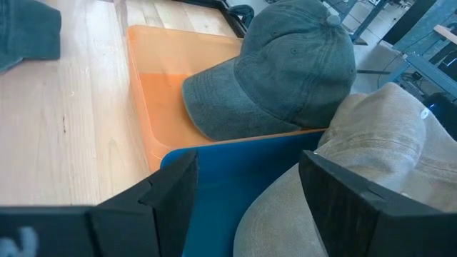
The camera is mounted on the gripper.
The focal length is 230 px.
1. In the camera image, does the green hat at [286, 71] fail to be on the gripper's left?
Yes.
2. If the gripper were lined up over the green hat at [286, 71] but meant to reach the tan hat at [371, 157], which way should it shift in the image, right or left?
Right.
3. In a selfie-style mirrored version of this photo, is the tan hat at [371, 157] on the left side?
Yes.
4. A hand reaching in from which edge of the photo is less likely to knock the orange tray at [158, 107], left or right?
Right.
